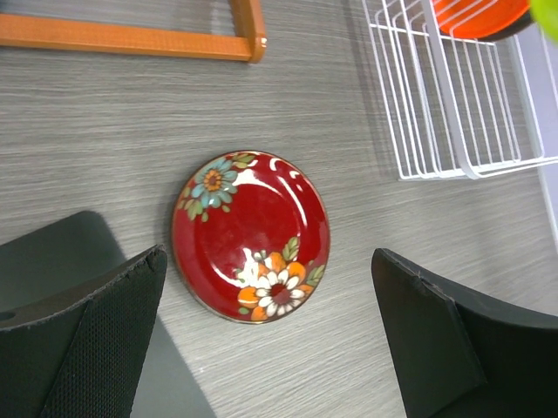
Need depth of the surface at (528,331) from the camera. 6.0 cm
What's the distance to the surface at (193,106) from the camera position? 32.2 cm
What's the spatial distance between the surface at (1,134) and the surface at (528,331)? 32.4 cm
